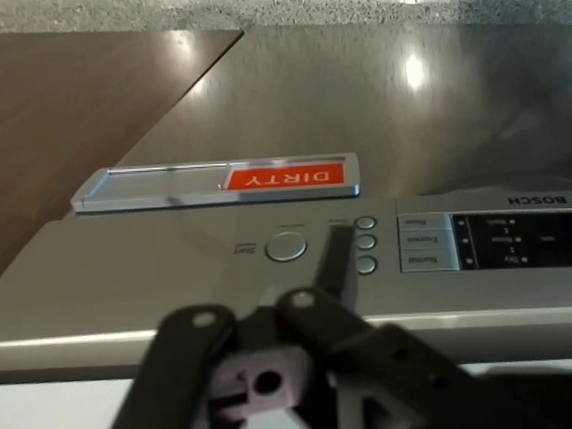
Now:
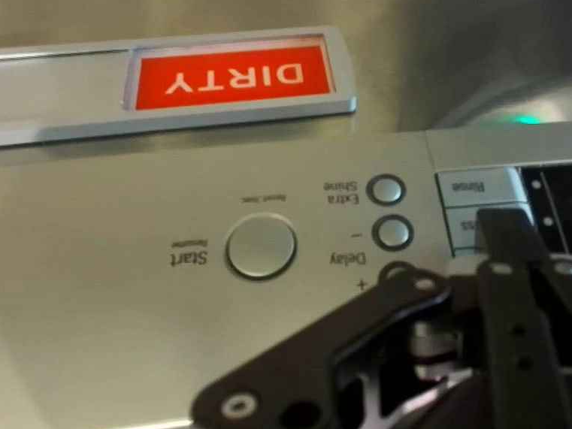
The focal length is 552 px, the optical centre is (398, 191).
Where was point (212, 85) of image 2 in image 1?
[272, 181]
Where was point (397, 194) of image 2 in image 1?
[371, 225]
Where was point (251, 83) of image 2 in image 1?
[296, 180]
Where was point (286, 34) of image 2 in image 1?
[321, 157]
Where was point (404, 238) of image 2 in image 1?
[371, 244]
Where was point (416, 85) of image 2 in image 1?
[400, 184]
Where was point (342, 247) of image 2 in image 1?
hidden
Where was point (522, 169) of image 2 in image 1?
[452, 215]
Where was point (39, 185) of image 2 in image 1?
[168, 220]
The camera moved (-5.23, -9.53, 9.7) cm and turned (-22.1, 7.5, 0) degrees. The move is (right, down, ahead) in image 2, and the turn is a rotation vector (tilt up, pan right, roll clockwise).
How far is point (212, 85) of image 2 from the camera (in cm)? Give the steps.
In image 1: (272, 181)
Lens distortion: small
Corrected for the turn = (272, 181) rotated by (22.1, -7.5, 0) degrees = (177, -51)
Shift in y = -51 − 85 = -136 px
Pixels from centre = -51 − 191 = -242 px
Depth = (focal length × move down − pixels from centre × move ahead) / shift = (552 × (-9.53) − (-242) × 9.7) / (-136) = (-5260.56 − (-2347.4)) / (-136) = -2913.16 / (-136) = 21.4 cm
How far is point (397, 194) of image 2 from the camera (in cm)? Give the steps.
In image 1: (371, 225)
Lens distortion: small
Corrected for the turn = (371, 225) rotated by (22.1, -7.5, 0) degrees = (293, 4)
Shift in y = 4 − 194 = -190 px
Pixels from centre = 4 − 191 = -187 px
Depth = (focal length × move down − pixels from centre × move ahead) / shift = (552 × (-9.53) − (-187) × 9.7) / (-190) = (-5260.56 − (-1813.9)) / (-190) = -3446.66 / (-190) = 18.1 cm
